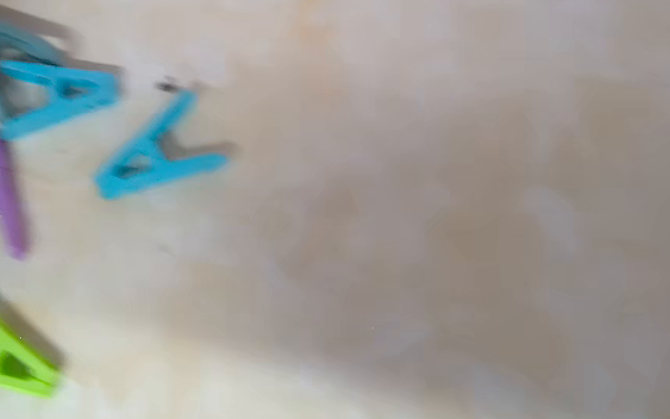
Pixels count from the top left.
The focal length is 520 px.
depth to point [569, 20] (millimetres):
231
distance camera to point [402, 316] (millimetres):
199
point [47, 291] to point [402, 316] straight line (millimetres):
129
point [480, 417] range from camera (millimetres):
197
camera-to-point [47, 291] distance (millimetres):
177
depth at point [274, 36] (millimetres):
212
